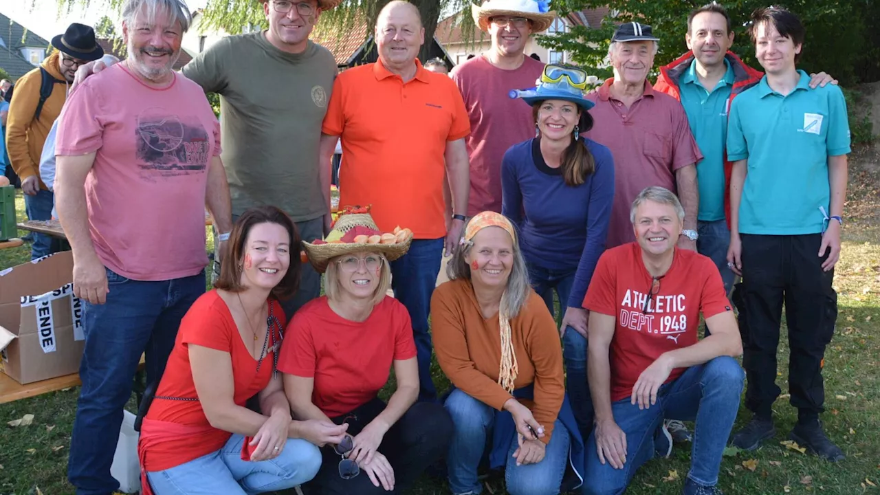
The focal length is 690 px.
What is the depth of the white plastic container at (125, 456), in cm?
324.8
